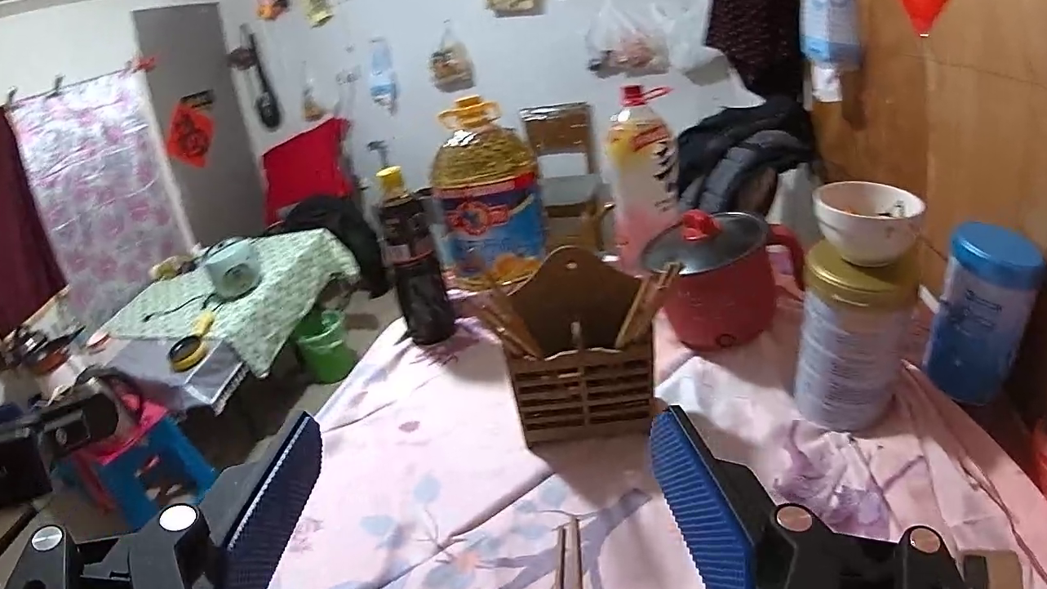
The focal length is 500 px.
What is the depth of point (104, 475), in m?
1.05
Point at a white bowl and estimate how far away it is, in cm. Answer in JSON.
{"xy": [873, 222], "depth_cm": 33.6}
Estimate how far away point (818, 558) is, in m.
0.06
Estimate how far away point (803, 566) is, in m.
0.06
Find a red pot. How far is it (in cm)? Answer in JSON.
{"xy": [723, 296], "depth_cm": 53.5}
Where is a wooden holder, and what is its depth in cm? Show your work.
Position in the image: (596, 392)
Endpoints: (566, 246), (590, 437)
Size in the image = sqrt((590 - 566)**2 + (437 - 246)**2) = 193 px
True size ~ 20.0 cm
Depth = focal length * true size / size in the image = 500 * 20.0 / 193 = 51.8 cm
